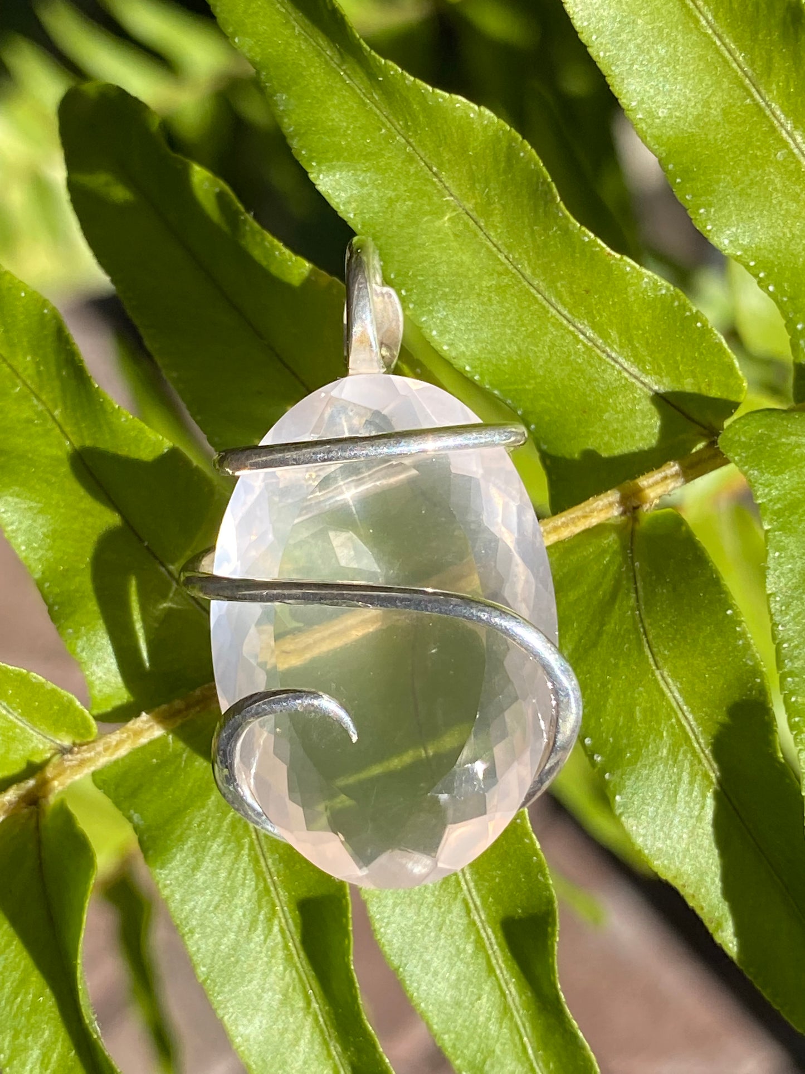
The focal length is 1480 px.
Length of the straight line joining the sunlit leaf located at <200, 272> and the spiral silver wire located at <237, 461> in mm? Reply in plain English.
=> About 29 millimetres apart.
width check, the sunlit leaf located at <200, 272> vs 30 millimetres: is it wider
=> No.
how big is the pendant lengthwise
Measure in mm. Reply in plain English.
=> close to 39 millimetres
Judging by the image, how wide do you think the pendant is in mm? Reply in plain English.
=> 21 millimetres, roughly.
